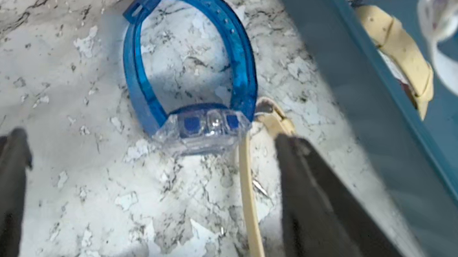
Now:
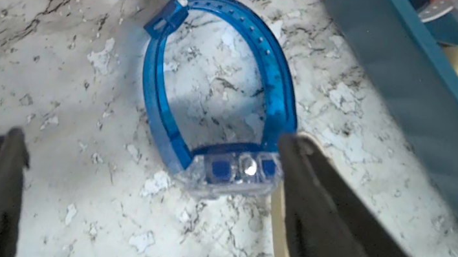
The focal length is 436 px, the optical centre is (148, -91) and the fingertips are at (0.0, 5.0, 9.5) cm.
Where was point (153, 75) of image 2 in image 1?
[132, 56]
